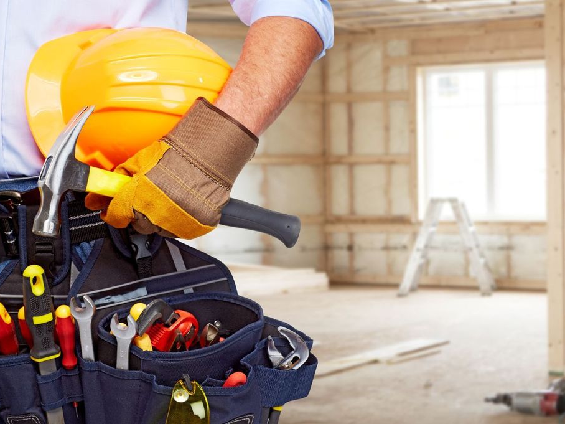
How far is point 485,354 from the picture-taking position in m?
6.10

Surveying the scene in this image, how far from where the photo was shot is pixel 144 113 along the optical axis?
106cm

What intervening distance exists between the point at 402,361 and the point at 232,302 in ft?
16.3

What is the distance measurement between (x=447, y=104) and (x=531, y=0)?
2.07 meters

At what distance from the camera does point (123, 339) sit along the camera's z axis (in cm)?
103

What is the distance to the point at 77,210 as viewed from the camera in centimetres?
112

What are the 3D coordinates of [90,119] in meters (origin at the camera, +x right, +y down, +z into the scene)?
(-0.25, -0.12, 1.07)

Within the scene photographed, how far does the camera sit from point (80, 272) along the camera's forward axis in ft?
3.61

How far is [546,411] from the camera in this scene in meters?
4.45

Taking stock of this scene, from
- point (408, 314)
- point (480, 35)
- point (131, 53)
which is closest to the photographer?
point (131, 53)

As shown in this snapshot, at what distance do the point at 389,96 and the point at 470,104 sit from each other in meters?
1.00

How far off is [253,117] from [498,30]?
9094 millimetres

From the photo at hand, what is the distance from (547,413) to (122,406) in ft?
12.8

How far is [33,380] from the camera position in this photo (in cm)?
106

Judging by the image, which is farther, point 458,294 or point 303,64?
point 458,294

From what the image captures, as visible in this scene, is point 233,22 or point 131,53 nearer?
point 131,53

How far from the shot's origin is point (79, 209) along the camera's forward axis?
44.1 inches

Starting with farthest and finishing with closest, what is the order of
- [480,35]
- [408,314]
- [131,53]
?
[480,35] > [408,314] > [131,53]

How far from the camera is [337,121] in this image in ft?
35.0

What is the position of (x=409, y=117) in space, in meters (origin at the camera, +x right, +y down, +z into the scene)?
(1.57, -1.16, 10.11)

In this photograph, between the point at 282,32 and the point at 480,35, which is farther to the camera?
the point at 480,35

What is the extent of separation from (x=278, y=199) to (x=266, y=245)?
608mm

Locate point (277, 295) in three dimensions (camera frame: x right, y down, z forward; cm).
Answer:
(-5, 95, 939)
